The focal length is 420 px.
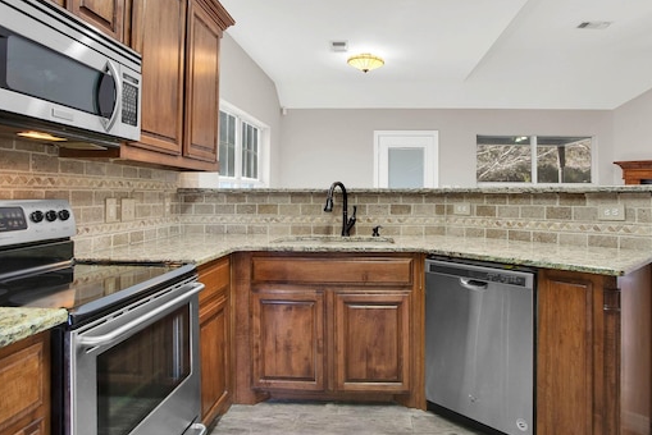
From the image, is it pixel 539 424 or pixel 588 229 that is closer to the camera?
pixel 539 424

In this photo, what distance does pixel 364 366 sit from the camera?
216 cm

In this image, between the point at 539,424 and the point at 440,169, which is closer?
the point at 539,424

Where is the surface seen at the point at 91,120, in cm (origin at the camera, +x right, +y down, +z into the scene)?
(-74, -31, 138)

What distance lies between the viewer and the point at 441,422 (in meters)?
2.04

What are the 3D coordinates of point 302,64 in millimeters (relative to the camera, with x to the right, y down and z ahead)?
(-256, -1769, 4804)

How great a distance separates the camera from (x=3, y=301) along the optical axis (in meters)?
1.11

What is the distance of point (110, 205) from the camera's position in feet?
6.75

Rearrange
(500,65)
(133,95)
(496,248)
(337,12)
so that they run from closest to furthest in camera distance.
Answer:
(133,95) → (496,248) → (337,12) → (500,65)

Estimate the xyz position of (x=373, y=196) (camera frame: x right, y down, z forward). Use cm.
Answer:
(31, -14, 266)

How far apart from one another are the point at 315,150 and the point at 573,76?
141 inches

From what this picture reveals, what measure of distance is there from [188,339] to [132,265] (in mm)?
363

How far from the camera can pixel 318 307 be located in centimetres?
217

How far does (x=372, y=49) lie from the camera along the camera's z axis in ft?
14.1

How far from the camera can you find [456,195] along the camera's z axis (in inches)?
101

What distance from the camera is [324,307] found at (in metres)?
2.16

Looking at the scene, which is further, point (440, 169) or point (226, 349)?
point (440, 169)

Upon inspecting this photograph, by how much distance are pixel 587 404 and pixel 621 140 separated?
5551 millimetres

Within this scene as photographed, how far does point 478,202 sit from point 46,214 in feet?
7.08

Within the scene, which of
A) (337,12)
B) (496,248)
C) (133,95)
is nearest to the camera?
(133,95)

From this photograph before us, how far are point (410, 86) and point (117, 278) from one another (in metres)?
4.89

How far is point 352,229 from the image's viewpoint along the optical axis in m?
2.66

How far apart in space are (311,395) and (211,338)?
64 cm
